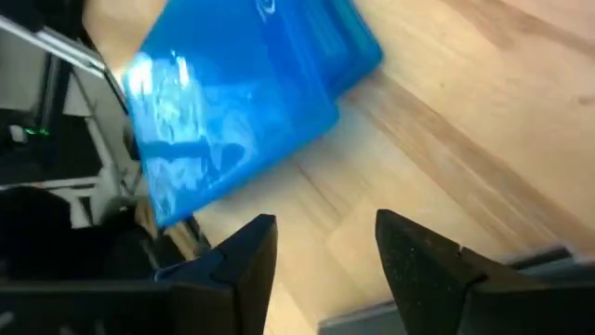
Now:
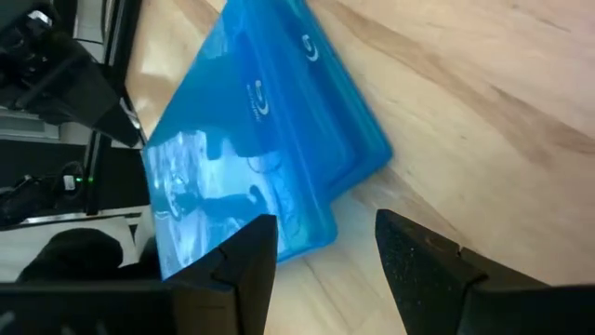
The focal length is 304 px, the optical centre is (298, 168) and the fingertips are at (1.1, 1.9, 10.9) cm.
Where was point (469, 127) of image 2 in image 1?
[449, 24]
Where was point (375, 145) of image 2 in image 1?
[365, 48]
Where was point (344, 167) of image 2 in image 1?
[340, 66]
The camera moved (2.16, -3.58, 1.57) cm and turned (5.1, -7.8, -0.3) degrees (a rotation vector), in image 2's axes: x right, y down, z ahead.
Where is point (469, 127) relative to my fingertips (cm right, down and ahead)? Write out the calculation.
In image 1: (449, 24)
Lens distortion: small
Corrected for the turn = (449, 24) rotated by (-5.1, 7.8, 0.3) degrees = (498, 47)
Shift in y = 47 - 127 = -80 px
Pixels from centre = 47 - 168 = -121 px
Depth = (focal length * move down - pixels from centre * move ahead) / shift = (304 * (-3.58) - (-121) * 1.57) / (-80) = (-1088.32 - (-189.97)) / (-80) = -898.35 / (-80) = 11.2 cm
Right of the camera = (x - centre x) * depth / focal length = (469 - 298) * 11.2 / 304 = 6.3 cm
Down from the camera = (y - centre y) * depth / focal length = (127 - 168) * 11.2 / 304 = -1.5 cm
Offset = (right, down, depth) - fingertips = (6.3, -1.5, 11.2) - (1.1, 1.9, 10.9) = (5.2, -3.4, 0.3) cm
Between the fingers? no
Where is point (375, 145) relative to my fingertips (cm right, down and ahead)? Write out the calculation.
In image 1: (365, 48)
Lens distortion: small
Corrected for the turn = (365, 48) rotated by (-5.1, 7.8, 0.3) degrees = (408, 75)
Shift in y = 75 - 145 = -70 px
Pixels from centre = 75 - 168 = -93 px
Depth = (focal length * move down - pixels from centre * move ahead) / shift = (304 * (-3.58) - (-93) * 1.57) / (-70) = (-1088.32 - (-146.01)) / (-70) = -942.31 / (-70) = 13.5 cm
Right of the camera = (x - centre x) * depth / focal length = (375 - 298) * 13.5 / 304 = 3.4 cm
Down from the camera = (y - centre y) * depth / focal length = (145 - 168) * 13.5 / 304 = -1.0 cm
Offset = (right, down, depth) - fingertips = (3.4, -1.0, 13.5) - (1.1, 1.9, 10.9) = (2.3, -2.9, 2.6) cm
Between the fingers? no
